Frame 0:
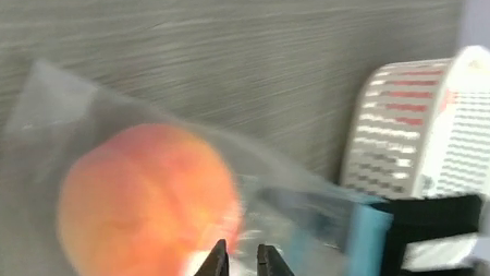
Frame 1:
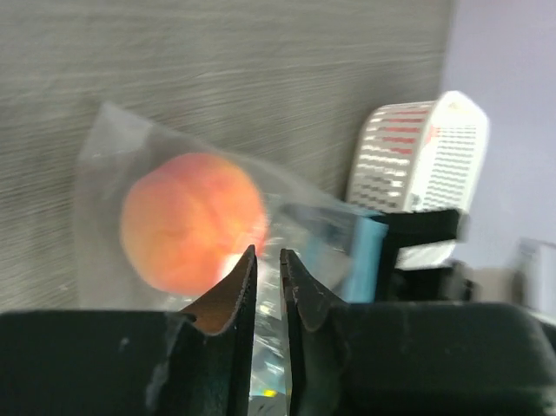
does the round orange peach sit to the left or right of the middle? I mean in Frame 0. Left.
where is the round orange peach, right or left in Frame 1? Left.
